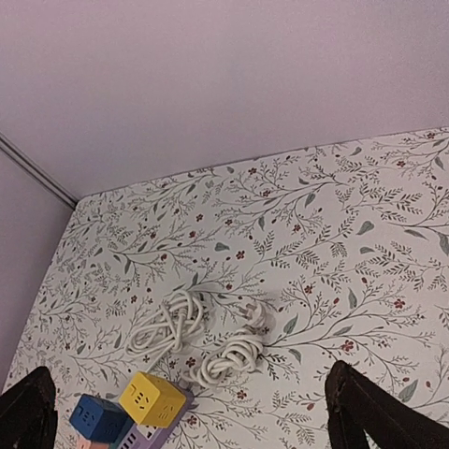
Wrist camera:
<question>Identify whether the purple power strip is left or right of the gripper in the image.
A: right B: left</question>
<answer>B</answer>
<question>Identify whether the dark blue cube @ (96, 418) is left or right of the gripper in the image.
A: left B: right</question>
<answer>A</answer>
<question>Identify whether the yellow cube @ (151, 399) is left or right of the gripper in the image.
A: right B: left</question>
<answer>B</answer>
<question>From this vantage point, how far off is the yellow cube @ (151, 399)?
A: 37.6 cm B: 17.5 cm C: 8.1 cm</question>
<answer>A</answer>
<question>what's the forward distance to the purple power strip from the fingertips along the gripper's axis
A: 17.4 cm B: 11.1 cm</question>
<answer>A</answer>
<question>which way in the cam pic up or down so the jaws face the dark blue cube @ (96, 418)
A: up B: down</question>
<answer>B</answer>
